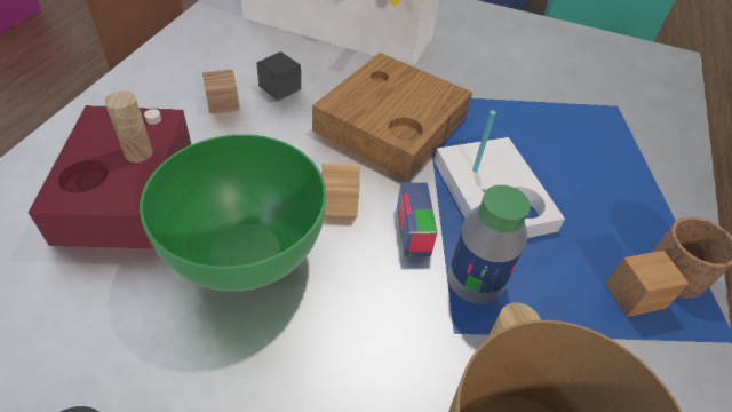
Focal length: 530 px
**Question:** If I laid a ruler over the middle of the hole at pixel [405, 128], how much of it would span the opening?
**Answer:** Around 1.2 inches.

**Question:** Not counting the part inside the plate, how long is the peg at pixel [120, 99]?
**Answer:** Around 2.0 inches.

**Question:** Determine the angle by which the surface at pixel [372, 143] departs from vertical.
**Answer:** Around 0 degrees.

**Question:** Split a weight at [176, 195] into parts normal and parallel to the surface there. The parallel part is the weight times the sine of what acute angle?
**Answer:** Around 70 degrees.

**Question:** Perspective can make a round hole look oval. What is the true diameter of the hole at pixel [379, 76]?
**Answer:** Around 0.7 inches.

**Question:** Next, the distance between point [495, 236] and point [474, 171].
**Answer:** Around 5.0 inches.

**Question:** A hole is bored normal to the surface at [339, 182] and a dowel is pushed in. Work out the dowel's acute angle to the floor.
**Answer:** Around 90 degrees.

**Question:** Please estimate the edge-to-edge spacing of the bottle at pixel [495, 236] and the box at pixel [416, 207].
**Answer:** Around 0.6 inches.

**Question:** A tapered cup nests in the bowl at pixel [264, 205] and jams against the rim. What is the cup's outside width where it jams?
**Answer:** Around 4.6 inches.

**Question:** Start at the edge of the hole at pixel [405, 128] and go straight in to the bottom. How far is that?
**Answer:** Around 0.3 inches.

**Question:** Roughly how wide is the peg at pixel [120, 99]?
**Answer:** Around 0.8 inches.

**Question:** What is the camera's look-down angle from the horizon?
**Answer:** Around 48 degrees.

